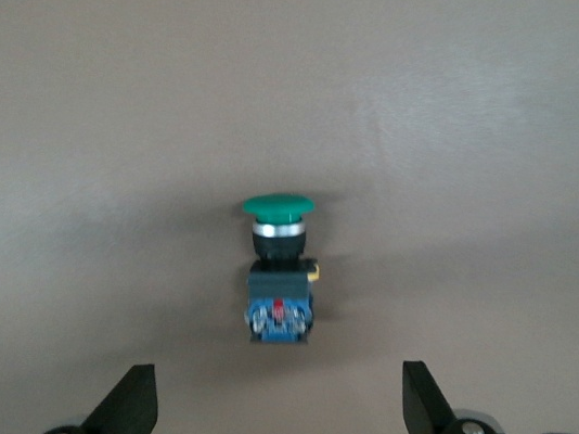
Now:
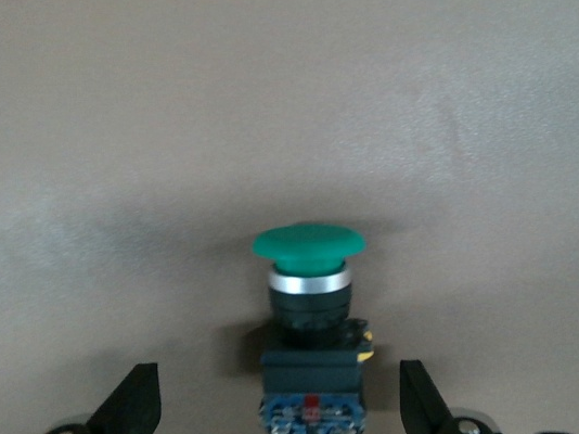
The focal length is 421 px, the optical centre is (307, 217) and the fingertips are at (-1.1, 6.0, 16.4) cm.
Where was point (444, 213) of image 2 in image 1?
[370, 188]
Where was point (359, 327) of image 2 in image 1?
[311, 261]
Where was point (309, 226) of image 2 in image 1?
[279, 195]
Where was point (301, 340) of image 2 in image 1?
[272, 265]
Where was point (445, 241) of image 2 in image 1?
[371, 206]
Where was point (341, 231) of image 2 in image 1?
[299, 198]
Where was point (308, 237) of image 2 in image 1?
[278, 201]
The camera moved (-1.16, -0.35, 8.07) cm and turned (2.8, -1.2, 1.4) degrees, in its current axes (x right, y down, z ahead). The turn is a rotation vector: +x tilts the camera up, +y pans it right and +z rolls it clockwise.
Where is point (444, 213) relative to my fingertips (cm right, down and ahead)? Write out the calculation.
In image 1: (370, 188)
Lens distortion: small
Without the rotation = (370, 188) rotated by (-2.8, 1.2, -1.4) degrees = (378, 207)
Shift in x = 378 − 444 = -66 px
Pixels from centre = 378 − 307 = 71 px
Depth = (focal length × move right − pixels from centre × move ahead) ÷ shift = (421 × (-1.16) − 71 × 8.07) ÷ (-66) = (-488.36 − 572.97) ÷ (-66) = -1061.33 ÷ (-66) = 16.1 cm
Right of the camera = (x − centre x) × depth ÷ focal length = (444 − 307) × 16.1 ÷ 421 = 5.2 cm
Down from the camera = (y − centre y) × depth ÷ focal length = (213 − 217) × 16.1 ÷ 421 = -0.2 cm
From the fingertips = (right, down, depth) − fingertips = (5.2, -0.2, 16.1) − (-1.1, 6.0, 16.4) = (6.3, -6.2, -0.3) cm
If I closed now, would that point be between the fingertips? no
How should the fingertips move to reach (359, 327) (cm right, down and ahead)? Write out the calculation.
In image 1: (311, 261)
Lens distortion: small
Without the rotation = (311, 261) rotated by (-2.8, 1.2, -1.4) degrees = (321, 282)
Shift in y = 282 − 327 = -45 px
Pixels from centre = 282 − 217 = 65 px
Depth = (focal length × move down − pixels from centre × move ahead) ÷ shift = (421 × (-0.35) − 65 × 8.07) ÷ (-45) = (-147.35 − 524.55) ÷ (-45) = -671.9 ÷ (-45) = 14.9 cm
Right of the camera = (x − centre x) × depth ÷ focal length = (359 − 307) × 14.9 ÷ 421 = 1.8 cm
Down from the camera = (y − centre y) × depth ÷ focal length = (327 − 217) × 14.9 ÷ 421 = 3.9 cm
From the fingertips = (right, down, depth) − fingertips = (1.8, 3.9, 14.9) − (-1.1, 6.0, 16.4) = (2.9, -2.1, -1.5) cm
If I closed now, would that point be between the fingertips? no
